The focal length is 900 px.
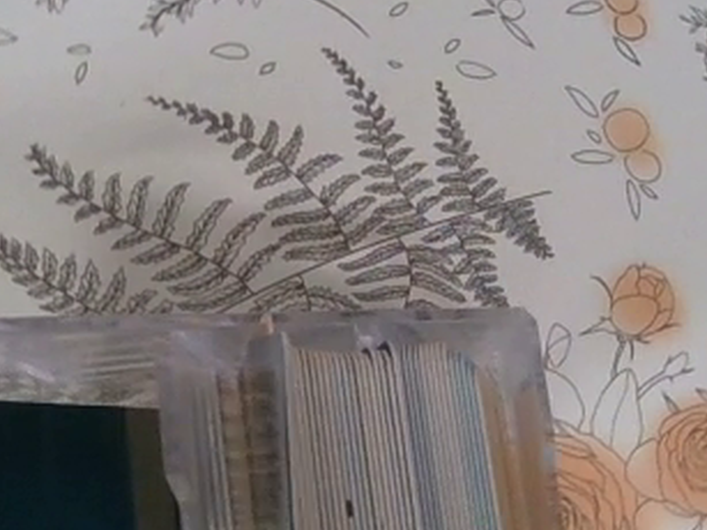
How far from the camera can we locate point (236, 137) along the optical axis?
20.6 centimetres

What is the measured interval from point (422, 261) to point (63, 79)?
0.090 meters

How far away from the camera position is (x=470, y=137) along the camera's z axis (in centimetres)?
22.2

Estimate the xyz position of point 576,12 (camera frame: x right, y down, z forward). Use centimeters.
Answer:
(5.6, -6.3, 24.1)

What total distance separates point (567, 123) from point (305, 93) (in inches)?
2.60

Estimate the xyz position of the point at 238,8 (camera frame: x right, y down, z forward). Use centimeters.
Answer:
(-2.7, -5.9, 21.6)

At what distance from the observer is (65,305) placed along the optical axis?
0.603 feet

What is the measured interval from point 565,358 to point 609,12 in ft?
0.307

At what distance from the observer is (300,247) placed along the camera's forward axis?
20.2 cm

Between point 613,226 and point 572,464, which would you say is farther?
point 613,226

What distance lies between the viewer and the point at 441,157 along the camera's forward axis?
0.716ft

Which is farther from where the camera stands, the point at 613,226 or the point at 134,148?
the point at 613,226

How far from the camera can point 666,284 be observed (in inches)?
8.81

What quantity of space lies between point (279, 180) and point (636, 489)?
0.107 m

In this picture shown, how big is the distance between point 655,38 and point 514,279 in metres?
0.081

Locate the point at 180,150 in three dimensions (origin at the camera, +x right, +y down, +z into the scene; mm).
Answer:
(-39, -25, 201)

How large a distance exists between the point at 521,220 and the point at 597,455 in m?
0.058

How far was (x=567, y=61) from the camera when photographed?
236mm

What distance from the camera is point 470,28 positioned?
23.1 centimetres

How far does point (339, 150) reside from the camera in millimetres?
212
